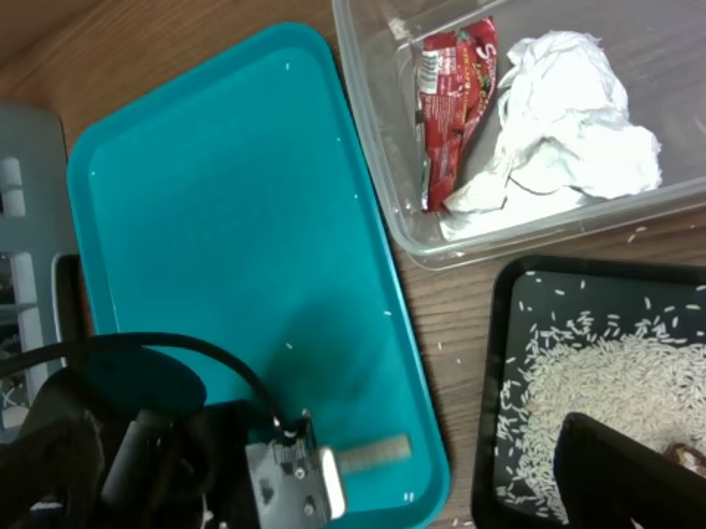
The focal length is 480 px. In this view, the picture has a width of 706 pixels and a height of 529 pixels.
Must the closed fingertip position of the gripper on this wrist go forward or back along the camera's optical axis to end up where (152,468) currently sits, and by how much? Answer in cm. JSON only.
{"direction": "forward", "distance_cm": 10.5}

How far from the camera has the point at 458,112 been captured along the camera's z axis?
333mm

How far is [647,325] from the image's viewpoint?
1.012ft

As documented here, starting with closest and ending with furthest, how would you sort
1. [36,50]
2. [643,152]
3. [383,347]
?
[643,152], [383,347], [36,50]

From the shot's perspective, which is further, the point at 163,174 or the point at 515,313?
the point at 163,174

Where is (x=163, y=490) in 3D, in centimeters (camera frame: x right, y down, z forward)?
(-8.5, 10.2, 20.9)

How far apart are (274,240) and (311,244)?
3.5cm

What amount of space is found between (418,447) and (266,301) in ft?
0.545

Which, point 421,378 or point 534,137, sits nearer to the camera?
point 534,137

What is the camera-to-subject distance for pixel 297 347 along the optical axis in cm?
39.2

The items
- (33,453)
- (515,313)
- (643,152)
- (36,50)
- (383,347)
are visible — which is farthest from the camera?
(36,50)

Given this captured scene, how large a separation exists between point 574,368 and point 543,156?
141 mm

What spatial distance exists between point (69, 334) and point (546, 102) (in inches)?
17.95

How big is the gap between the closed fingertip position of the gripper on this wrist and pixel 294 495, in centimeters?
19.3

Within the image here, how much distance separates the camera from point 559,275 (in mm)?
327

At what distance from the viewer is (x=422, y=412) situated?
0.350 metres

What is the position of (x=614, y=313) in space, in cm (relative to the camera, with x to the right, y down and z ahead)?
(16.7, 3.2, 31.5)

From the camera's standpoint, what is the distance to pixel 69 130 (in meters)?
0.497

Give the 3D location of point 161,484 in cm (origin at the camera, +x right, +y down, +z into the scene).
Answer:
(-8.5, 9.8, 20.6)

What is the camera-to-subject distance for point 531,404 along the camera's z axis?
1.083ft

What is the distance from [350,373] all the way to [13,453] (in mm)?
315

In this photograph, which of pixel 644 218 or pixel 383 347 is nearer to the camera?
pixel 644 218

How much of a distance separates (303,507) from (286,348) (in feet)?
0.498

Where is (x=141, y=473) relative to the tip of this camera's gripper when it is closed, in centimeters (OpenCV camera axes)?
(-8.3, 5.4, 10.1)

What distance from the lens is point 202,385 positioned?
0.733 ft

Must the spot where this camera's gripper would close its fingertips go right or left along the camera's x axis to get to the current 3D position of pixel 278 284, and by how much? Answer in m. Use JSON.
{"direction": "left", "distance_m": 0.057}

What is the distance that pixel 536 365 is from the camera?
1.084 ft
